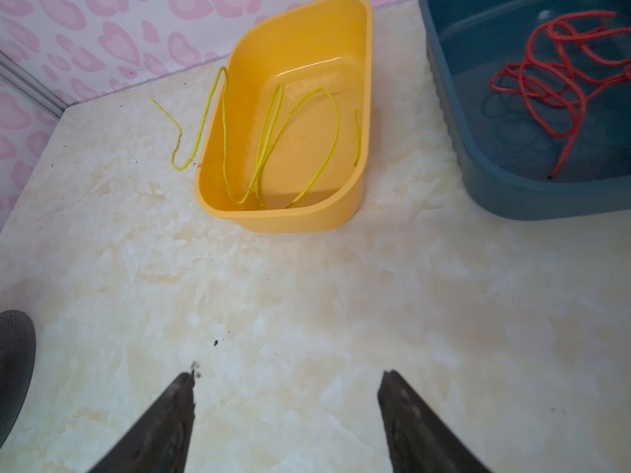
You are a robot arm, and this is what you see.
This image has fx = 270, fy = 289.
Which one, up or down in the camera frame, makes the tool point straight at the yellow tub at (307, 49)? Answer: up
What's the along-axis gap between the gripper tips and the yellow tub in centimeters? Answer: 33
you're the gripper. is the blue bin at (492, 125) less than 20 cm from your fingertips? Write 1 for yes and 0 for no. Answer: 0
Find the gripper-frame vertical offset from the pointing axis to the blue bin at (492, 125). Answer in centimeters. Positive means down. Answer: -6
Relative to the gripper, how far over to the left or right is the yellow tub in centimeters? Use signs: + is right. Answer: +3
